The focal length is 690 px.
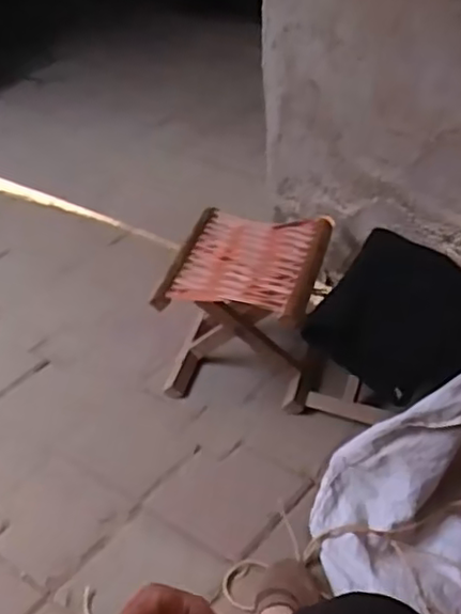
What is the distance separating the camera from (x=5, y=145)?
2.420m

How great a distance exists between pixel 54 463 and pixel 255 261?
1.691 feet

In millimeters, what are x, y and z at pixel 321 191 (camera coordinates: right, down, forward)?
(183, -232, 1413)

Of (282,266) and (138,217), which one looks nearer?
(282,266)

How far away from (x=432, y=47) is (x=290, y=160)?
0.381 metres

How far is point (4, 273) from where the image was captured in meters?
1.715

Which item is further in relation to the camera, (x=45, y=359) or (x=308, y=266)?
(x=45, y=359)

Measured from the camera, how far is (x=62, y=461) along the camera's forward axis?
3.990 feet

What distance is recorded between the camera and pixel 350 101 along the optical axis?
1259 mm

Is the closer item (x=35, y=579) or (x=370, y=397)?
(x=35, y=579)

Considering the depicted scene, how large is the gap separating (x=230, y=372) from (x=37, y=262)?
0.652 metres

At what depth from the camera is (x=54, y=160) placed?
2.360 metres

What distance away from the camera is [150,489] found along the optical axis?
3.794 ft

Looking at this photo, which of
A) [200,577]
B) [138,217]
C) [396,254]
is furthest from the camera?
[138,217]

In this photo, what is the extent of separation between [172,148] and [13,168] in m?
0.574

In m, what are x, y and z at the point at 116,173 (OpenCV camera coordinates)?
(-0.380, -0.442, 2.341)

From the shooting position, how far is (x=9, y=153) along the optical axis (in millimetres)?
2362

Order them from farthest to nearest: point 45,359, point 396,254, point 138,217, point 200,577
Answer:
point 138,217, point 45,359, point 396,254, point 200,577

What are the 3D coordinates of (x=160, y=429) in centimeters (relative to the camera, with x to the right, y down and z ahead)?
(-12.9, 22.8, 127.1)

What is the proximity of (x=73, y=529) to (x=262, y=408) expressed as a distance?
0.409 meters

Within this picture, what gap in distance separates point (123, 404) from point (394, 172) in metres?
0.668

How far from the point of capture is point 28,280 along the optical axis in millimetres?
1679

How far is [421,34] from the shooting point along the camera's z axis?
3.667 ft
